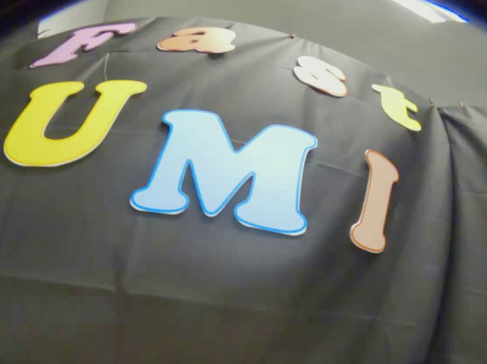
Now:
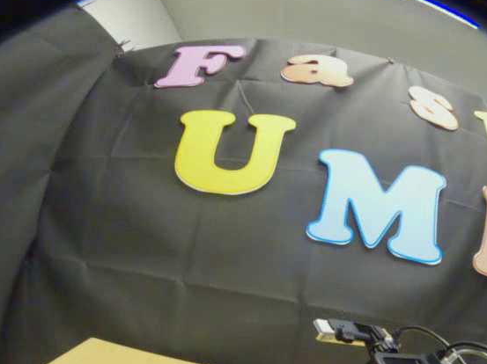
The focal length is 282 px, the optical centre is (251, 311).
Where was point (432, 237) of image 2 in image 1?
[294, 203]
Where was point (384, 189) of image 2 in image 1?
[235, 148]
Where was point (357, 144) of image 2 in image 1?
[214, 105]
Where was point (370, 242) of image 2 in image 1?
[210, 209]
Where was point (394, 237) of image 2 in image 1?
[244, 203]
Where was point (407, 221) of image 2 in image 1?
[261, 183]
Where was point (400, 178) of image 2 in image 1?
[258, 136]
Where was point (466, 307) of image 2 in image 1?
[343, 288]
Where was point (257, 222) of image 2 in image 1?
[71, 193]
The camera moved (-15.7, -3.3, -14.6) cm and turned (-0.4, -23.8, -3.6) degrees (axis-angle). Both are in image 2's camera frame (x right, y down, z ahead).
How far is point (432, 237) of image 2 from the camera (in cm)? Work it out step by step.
In image 1: (294, 203)
Lens distortion: too large to triangulate
Depth by eye ≈ 66.9 cm
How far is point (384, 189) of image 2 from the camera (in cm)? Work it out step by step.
In image 1: (235, 148)
Lens distortion: too large to triangulate
Depth by eye ≈ 65.5 cm
